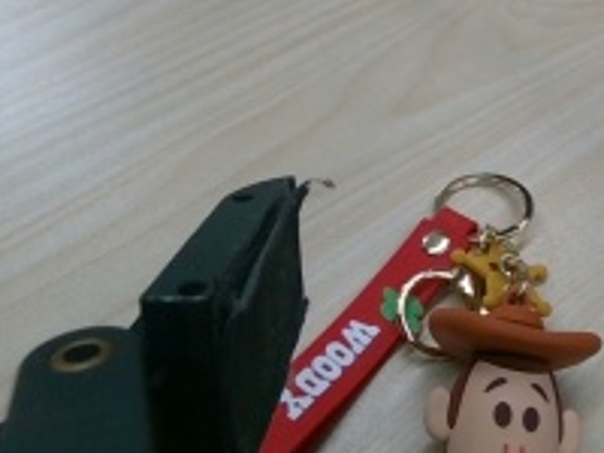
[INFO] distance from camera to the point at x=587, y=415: 6 in
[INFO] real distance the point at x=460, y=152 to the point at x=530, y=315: 3 in
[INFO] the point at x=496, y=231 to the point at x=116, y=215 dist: 4 in
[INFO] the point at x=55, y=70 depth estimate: 10 in
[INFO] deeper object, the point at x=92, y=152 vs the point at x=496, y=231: The point at x=92, y=152
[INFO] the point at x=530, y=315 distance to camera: 6 in
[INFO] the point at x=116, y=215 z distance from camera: 8 in
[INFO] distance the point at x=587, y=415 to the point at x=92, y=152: 7 in
